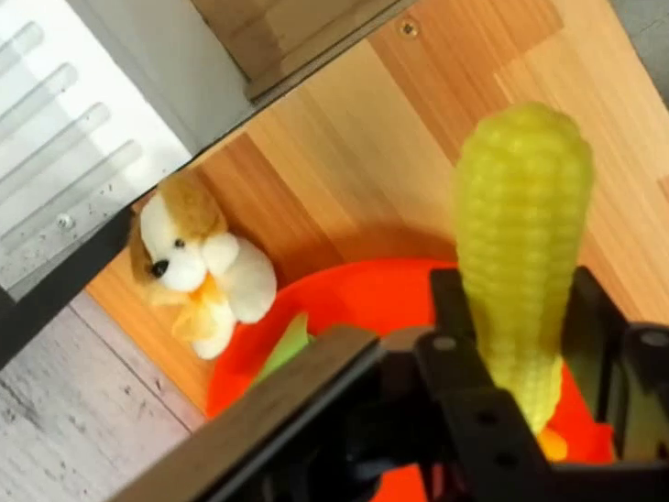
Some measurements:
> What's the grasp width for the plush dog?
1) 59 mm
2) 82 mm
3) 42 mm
3
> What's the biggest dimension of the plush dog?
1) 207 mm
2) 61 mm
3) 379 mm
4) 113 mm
2
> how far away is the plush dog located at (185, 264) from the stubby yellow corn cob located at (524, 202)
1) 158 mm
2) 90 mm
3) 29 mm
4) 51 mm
1
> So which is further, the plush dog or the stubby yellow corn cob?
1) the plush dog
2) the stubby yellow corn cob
1
